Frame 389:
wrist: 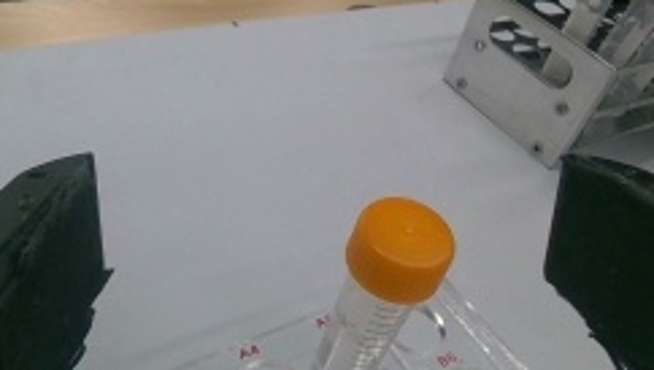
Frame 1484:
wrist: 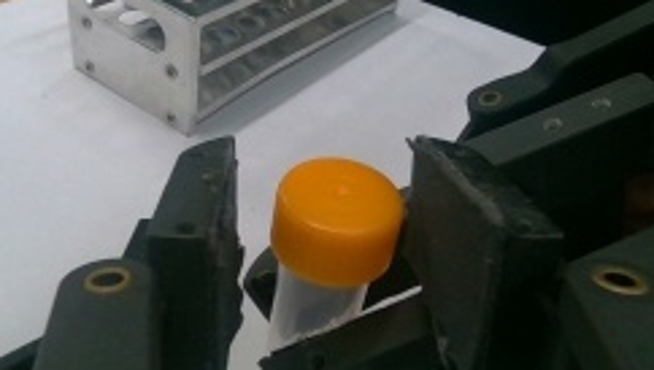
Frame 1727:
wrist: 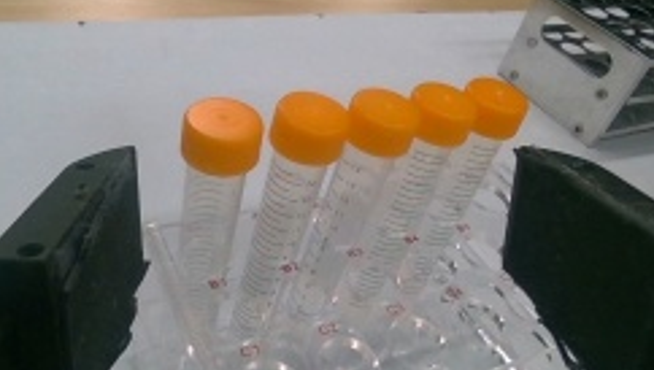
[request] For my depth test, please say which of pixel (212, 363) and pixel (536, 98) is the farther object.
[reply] Pixel (536, 98) is farther.
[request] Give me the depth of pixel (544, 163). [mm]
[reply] Approximately 101 mm.
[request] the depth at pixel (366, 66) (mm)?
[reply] It's about 455 mm away.
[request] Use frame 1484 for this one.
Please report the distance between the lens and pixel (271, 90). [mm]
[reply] Pixel (271, 90) sits about 374 mm away.
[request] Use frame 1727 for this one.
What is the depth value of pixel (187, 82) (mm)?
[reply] 379 mm or so.
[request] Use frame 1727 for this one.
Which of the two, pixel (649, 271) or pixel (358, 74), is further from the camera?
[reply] It would be pixel (358, 74).
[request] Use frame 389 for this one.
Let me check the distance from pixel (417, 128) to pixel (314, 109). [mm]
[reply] About 66 mm.
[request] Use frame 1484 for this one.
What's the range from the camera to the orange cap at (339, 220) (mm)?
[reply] It's about 93 mm away.
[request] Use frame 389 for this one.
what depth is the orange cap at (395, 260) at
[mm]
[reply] Roughly 118 mm from the viewpoint.
